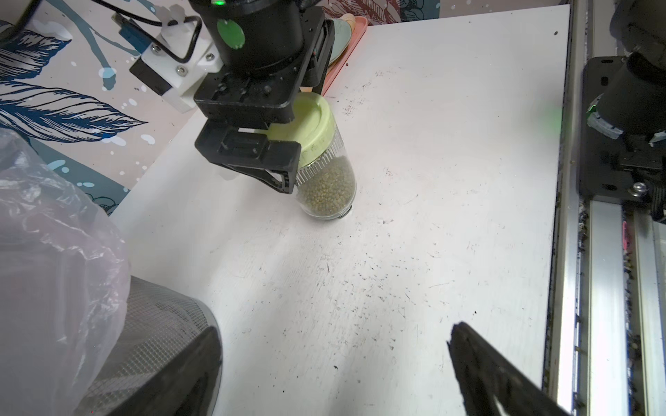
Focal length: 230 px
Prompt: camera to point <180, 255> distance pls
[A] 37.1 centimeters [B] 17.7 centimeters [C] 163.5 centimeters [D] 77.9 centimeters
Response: [A]

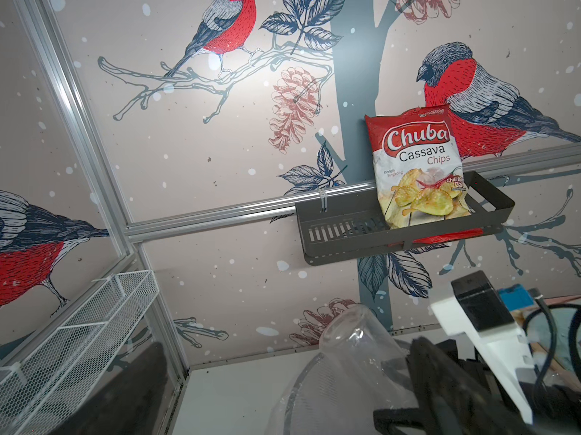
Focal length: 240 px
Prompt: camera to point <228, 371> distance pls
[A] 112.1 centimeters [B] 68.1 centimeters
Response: [B]

